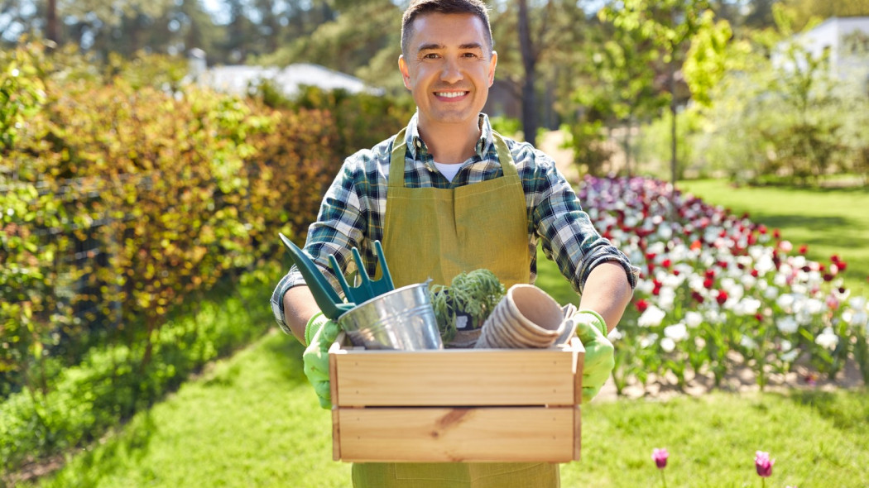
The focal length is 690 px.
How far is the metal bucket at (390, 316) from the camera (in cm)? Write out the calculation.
Edge pixels: (338, 318), (436, 318)
True size ~ 16.0 cm
Apparent size = 436 - 338 = 98 px
Depth = focal length * true size / apparent size = 690 * 16.0 / 98 = 112.7 cm
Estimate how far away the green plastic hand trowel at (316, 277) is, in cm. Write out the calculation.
Edge pixels: (278, 234), (349, 310)
True size ~ 17.8 cm
Apparent size = sqrt((349 - 278)**2 + (310 - 234)**2) = 104 px
Depth = focal length * true size / apparent size = 690 * 17.8 / 104 = 118.1 cm
